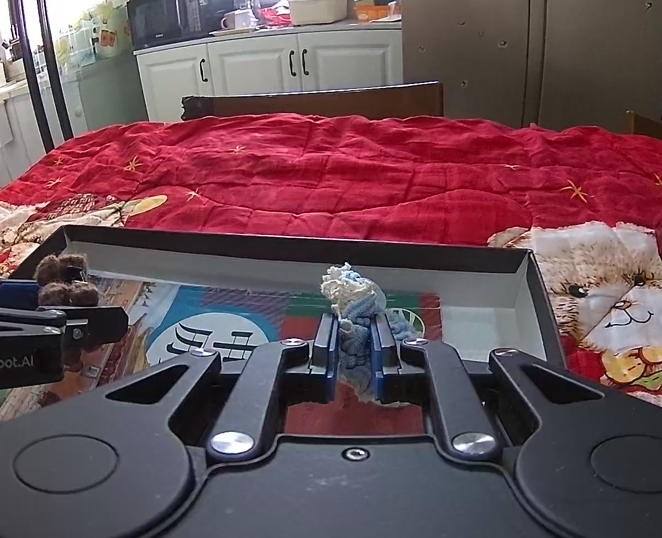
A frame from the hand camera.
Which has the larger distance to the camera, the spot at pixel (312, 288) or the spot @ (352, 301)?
the spot at pixel (312, 288)
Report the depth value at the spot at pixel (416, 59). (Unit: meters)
1.135 meters
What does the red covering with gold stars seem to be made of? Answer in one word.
Fabric
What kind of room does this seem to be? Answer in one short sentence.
It looks like a kitchen or dining area in a home.
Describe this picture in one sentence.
A dark robotic gripper holds a blue and cream bundle of yarn or cloth over a shallow box, with part of another gripper at the left and white cupboards in the background.
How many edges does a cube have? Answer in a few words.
Twelve edges
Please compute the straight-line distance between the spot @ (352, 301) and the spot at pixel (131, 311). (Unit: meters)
0.164 meters
